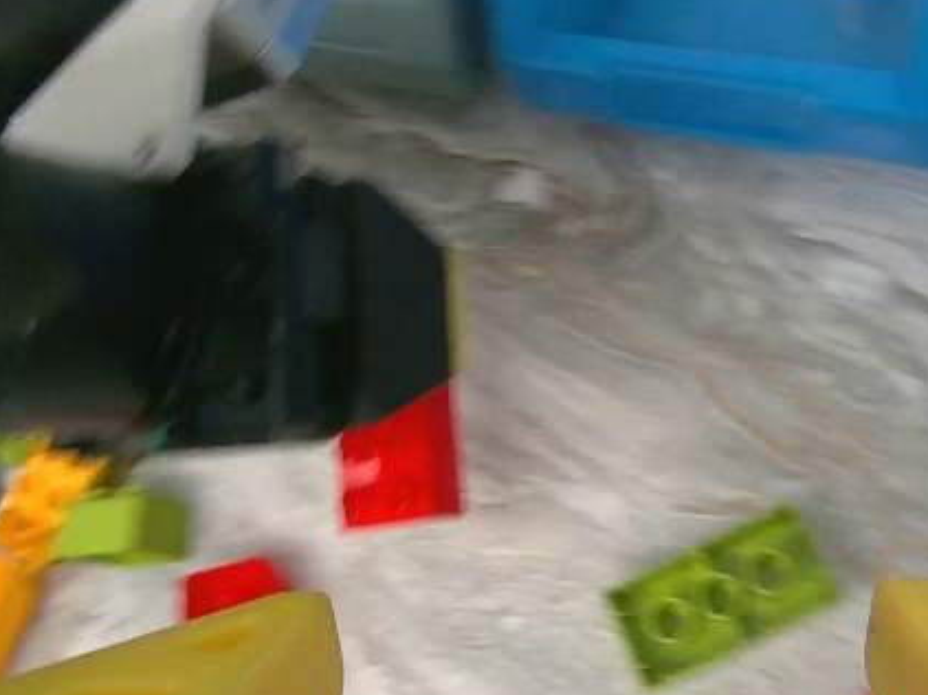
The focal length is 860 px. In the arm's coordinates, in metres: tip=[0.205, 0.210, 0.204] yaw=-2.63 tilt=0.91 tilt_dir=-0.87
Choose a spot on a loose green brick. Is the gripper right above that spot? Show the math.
Loose green brick: pixel (722, 592)
Going straight down, the gripper lands at: (752, 678)
Gap right in the image ≈ -0.005 m
Gap up in the image ≈ 0.022 m
Image right, in the arm's axes = (cos(yaw), sin(yaw)) = (cos(-2.63), sin(-2.63)) = (-0.872, -0.490)
Image up, in the arm's axes = (-sin(yaw), cos(yaw)) = (0.490, -0.872)
Move = gap right × image right + gap up × image up = -0.005 × (-0.872, -0.490) + 0.022 × (0.490, -0.872) = (0.015, -0.017) m
Target = tip + move = (0.205, 0.210) + (0.015, -0.017) = (0.220, 0.193) m
Length of the move = √(0.015² + (-0.017)²) = 0.023 m
Lined up (within 0.02 m)? 0.023 ≥ 0.02, so no
